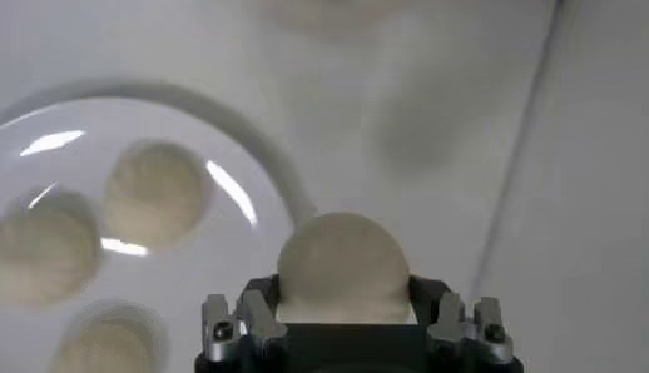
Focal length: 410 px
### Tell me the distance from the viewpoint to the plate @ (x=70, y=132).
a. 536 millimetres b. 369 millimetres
b.

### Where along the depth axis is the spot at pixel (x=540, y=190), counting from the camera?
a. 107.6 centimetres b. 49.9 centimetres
b.

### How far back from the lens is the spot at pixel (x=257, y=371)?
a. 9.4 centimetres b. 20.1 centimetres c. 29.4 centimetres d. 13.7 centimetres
d.

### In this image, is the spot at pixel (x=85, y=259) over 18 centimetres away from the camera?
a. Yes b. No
a.

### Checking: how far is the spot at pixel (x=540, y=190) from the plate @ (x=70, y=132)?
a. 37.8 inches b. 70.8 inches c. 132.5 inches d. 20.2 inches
d.

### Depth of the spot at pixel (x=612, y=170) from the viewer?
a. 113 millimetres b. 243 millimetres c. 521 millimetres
c.

